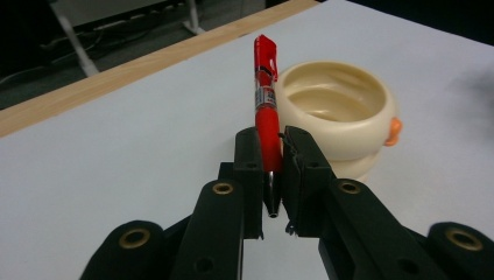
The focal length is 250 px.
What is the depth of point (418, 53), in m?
0.416
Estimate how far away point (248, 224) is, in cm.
8.2
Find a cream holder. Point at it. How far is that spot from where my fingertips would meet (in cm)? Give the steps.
Where the fingertips would meet: at (268, 157), depth: about 11.4 cm
Cream holder: at (337, 102), depth: about 24.8 cm
Ahead = object depth - fingertip depth = 24.8 - 11.4 = 13.4 cm
Right of the fingertips: about 7.9 cm
Down from the fingertips: about -4.5 cm
Total distance = sqrt(ahead^2 + right^2 + down^2) = sqrt(13.4^2 + 7.9^2 + (-4.5)^2) = 16.2 cm
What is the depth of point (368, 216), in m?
0.062
